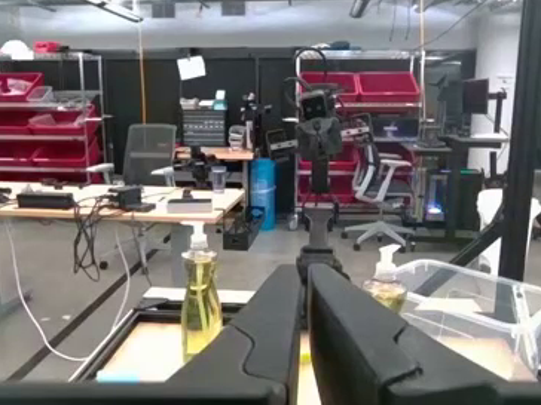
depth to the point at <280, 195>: 4866 mm
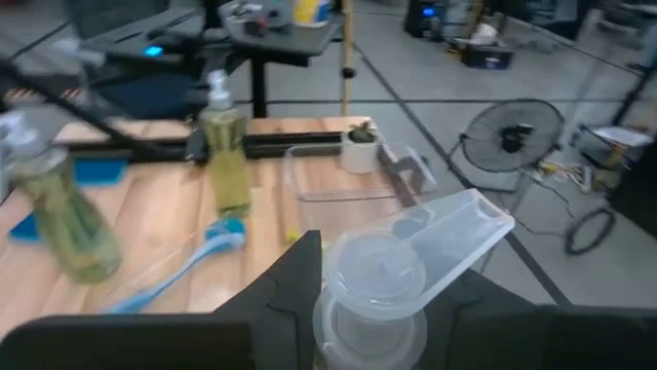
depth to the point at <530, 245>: 1780 mm
